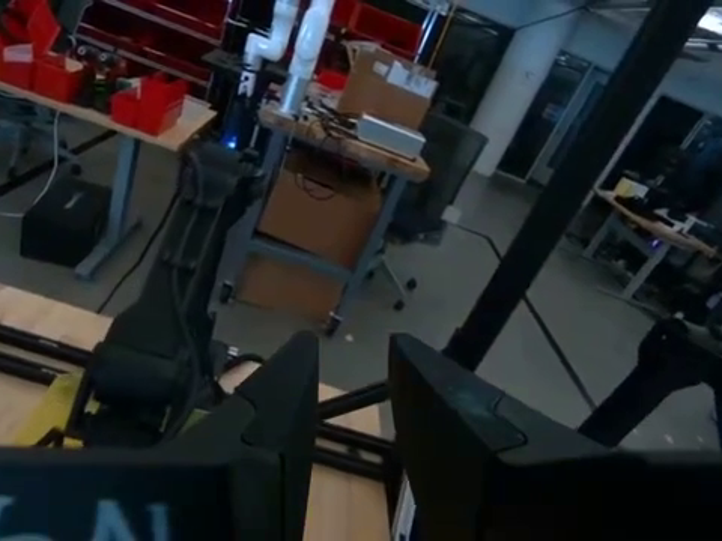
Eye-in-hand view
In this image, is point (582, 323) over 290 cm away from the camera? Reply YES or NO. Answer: YES
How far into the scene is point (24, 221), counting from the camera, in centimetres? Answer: 208 cm
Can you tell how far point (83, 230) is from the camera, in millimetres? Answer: 2157 mm
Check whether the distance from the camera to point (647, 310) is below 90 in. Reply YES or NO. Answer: NO
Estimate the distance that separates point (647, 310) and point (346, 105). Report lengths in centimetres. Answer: 409 cm
